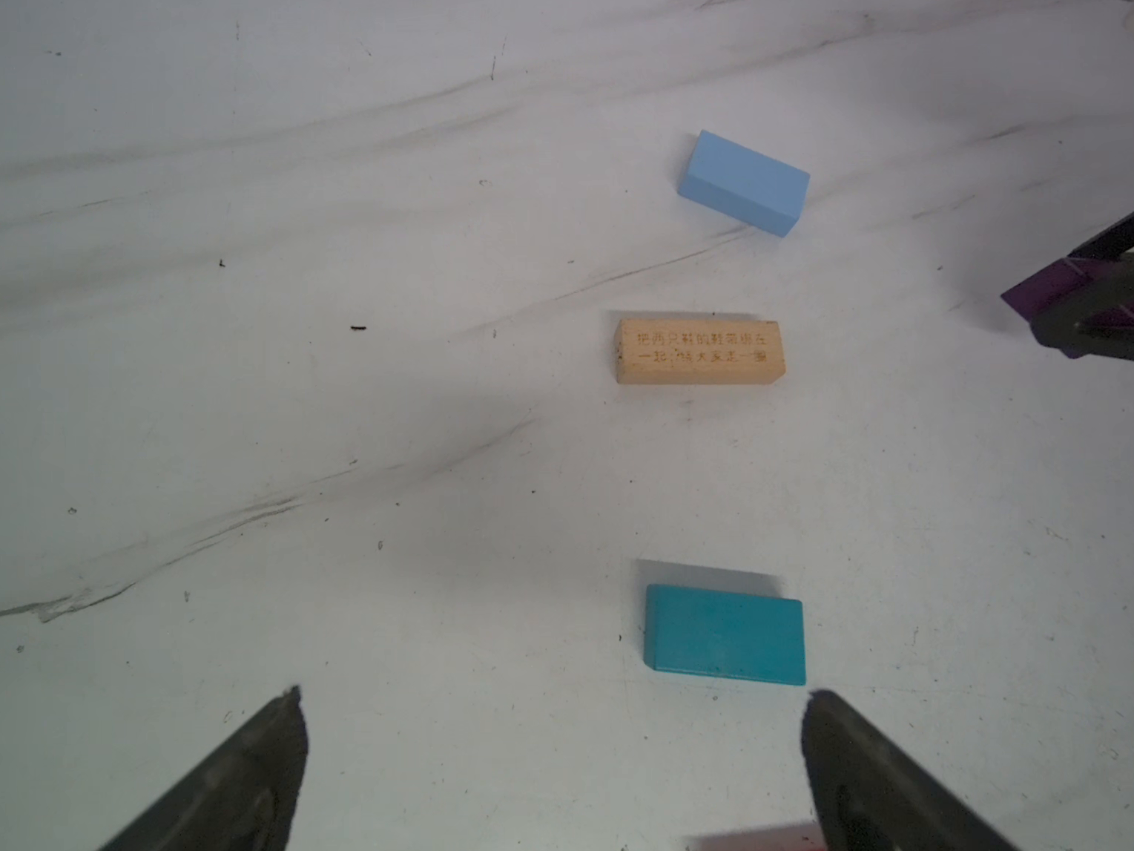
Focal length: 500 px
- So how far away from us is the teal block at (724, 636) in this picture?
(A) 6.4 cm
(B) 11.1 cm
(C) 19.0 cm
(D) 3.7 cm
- C
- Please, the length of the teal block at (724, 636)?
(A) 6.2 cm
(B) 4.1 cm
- A
